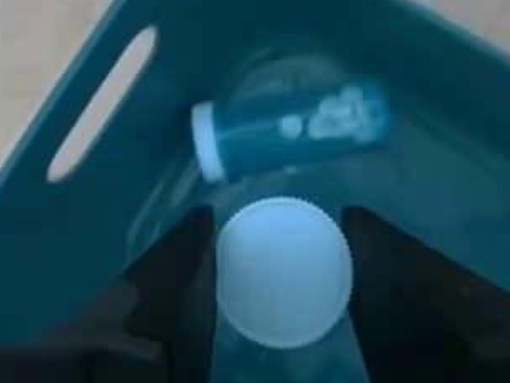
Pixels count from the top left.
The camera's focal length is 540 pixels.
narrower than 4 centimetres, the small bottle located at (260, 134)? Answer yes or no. yes
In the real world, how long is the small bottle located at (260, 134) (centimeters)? around 6 centimetres
